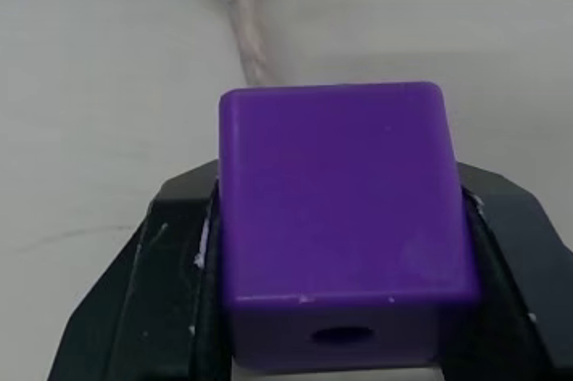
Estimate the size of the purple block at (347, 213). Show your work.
Physical size ≈ 3.8 cm
Endpoints: (343, 85), (353, 366)
Apparent size = √((353 - 343)² + (366 - 85)²) = 281 px
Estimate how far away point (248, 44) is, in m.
0.11
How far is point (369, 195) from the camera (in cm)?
7.3
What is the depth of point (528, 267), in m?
0.06
